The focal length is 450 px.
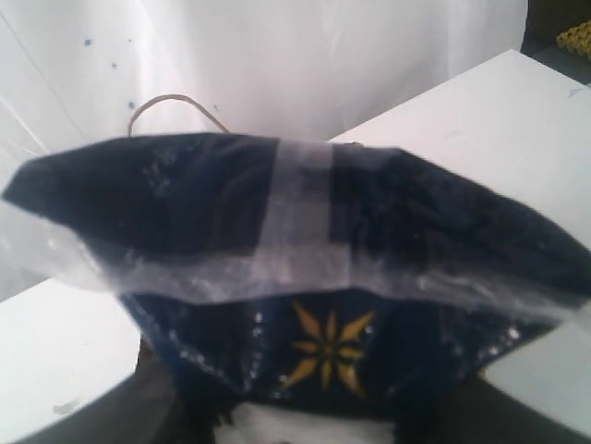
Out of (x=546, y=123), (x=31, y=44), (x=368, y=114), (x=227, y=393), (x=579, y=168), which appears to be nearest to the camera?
(x=227, y=393)

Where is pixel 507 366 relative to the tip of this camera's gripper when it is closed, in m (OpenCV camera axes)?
(0.222, 0.141, 0.362)

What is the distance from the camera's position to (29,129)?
64.0cm

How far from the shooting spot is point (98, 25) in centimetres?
59.0

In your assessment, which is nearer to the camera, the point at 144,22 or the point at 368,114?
the point at 144,22

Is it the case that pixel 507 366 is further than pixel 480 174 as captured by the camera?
No

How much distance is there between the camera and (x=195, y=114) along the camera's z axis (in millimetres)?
727

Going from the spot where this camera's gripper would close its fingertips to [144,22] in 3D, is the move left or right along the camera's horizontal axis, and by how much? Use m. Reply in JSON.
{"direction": "left", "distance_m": 0.200}

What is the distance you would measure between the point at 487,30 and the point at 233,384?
3.243ft

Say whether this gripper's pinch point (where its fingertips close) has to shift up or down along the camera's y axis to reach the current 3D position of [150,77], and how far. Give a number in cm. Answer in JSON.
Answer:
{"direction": "up", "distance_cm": 21.1}

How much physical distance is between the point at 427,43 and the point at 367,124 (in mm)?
203

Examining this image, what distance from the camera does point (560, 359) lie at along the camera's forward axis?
477mm

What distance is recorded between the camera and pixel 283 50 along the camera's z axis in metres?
0.726

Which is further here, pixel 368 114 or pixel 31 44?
pixel 368 114

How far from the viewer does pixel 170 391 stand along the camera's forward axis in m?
0.073

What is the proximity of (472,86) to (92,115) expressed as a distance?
25.33 inches

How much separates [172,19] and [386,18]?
0.364 meters

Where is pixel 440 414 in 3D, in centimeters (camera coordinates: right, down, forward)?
(2.1, 3.1, 6.6)

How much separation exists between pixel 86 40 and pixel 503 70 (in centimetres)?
70.7

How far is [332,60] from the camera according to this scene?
781 mm

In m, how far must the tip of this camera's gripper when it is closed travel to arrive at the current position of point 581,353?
0.481

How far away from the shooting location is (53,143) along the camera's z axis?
66.8 cm

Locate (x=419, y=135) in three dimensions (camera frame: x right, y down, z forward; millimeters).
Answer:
(209, -110, 759)

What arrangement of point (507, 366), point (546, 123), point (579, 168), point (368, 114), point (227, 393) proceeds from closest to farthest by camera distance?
point (227, 393) → point (507, 366) → point (579, 168) → point (546, 123) → point (368, 114)

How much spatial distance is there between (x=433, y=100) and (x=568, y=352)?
0.483 metres

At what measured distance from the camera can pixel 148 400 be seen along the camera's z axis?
0.070 meters

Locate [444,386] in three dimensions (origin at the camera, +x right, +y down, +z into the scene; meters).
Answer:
(0.024, 0.030, 0.074)
